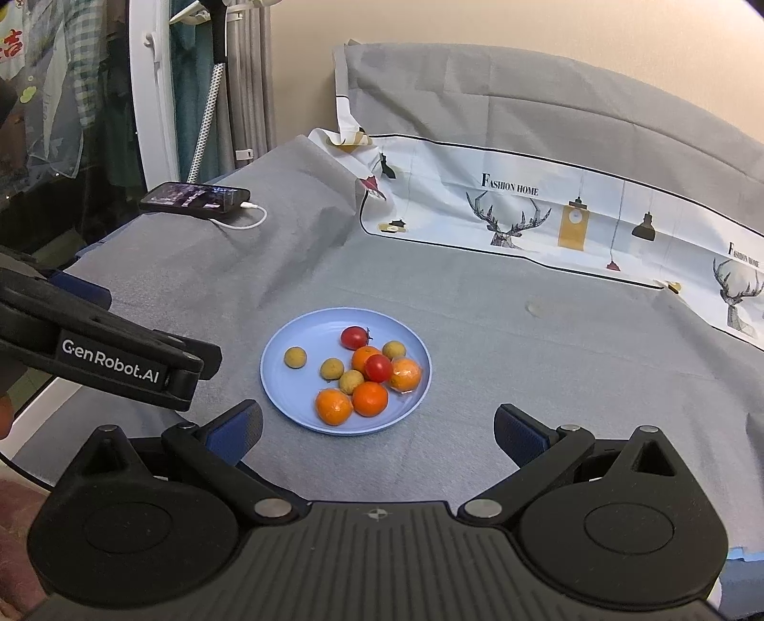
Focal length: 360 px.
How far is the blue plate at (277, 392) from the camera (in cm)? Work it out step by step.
Real size ≈ 19.6 cm
Edge pixels: (259, 371), (432, 371)
Size in the image = 432 - 259 = 173 px
Distance from the camera = focal length × real size / size in the image = 360 × 19.6 / 173 = 40.8 cm
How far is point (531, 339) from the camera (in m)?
0.488
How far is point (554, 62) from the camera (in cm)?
53.5
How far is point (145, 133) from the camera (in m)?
0.845
